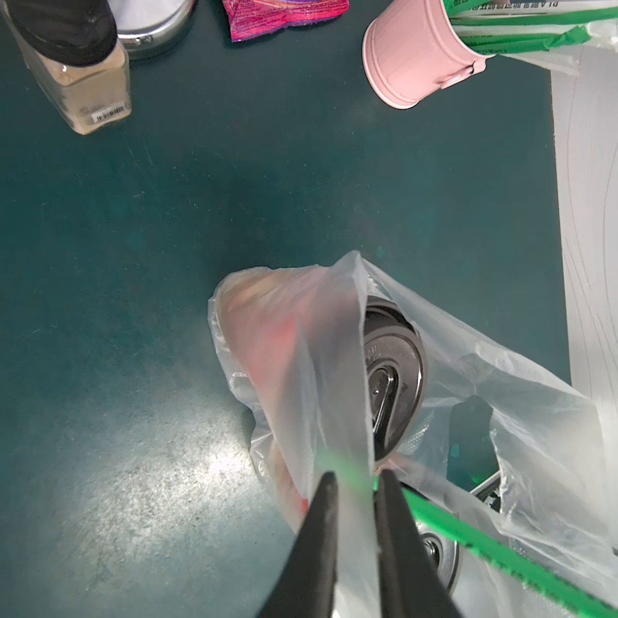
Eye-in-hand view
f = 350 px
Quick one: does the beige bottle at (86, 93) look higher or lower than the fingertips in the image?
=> Higher.
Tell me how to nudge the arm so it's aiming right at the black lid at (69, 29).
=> 13.7cm left and 12.2cm up.
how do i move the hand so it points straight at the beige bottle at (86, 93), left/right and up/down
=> 15.8cm left and 9.8cm up.
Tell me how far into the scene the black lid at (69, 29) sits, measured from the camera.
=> ~16.4cm.
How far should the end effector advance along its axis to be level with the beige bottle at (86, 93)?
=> ~16.9cm.
